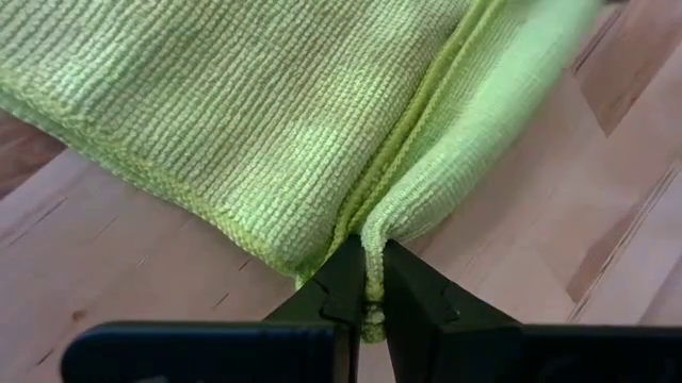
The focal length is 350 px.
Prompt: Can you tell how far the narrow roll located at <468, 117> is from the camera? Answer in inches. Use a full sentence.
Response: The distance from the camera to the narrow roll located at <468, 117> is 4.1 in.

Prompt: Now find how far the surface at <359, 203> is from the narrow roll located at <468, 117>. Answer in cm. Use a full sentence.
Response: The actual distance between the narrow roll located at <468, 117> and the surface at <359, 203> is close to 4.2 cm.

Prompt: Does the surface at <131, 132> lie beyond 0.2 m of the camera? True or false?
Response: False

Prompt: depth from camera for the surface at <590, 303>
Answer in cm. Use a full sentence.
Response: The surface at <590, 303> lies at roughly 14.4 cm from the camera.

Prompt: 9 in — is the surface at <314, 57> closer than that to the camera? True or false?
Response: True

